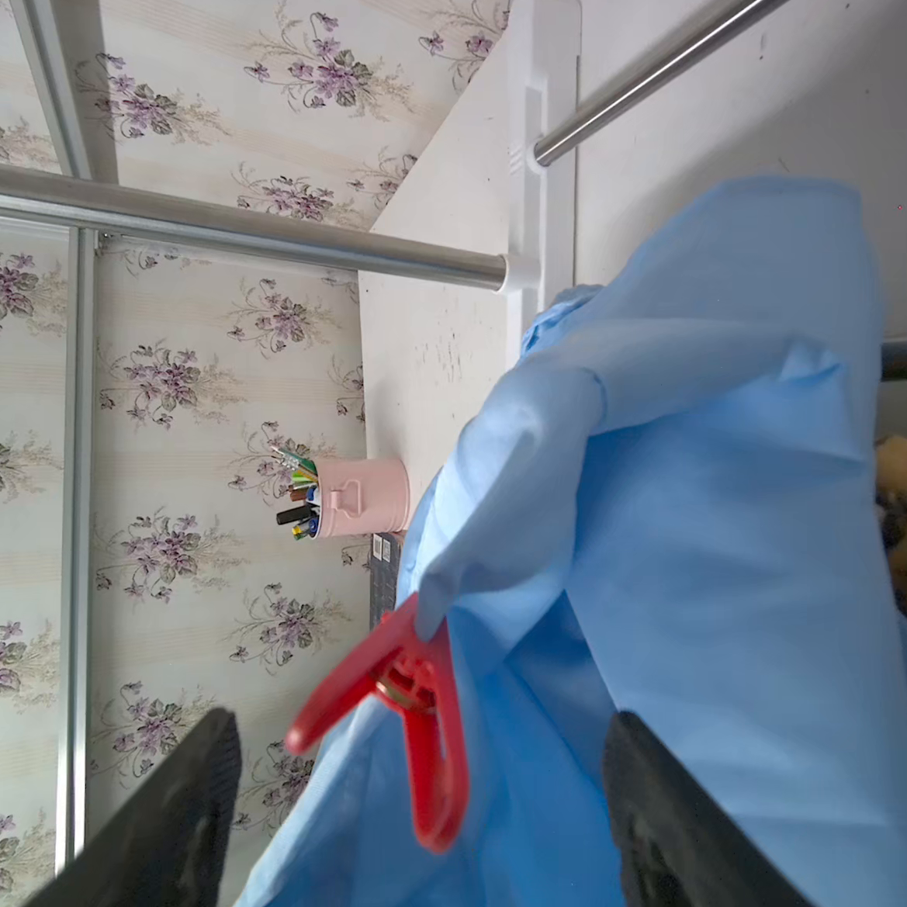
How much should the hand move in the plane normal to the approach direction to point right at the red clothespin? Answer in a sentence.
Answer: Lining the jaws up with the red clothespin requires a translation of 0.1 centimetres to the right and 0.4 centimetres up.
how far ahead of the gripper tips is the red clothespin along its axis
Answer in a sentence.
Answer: The forward offset of the red clothespin from the gripper's fingertips along the gripper's pointing direction is 0.9 centimetres.
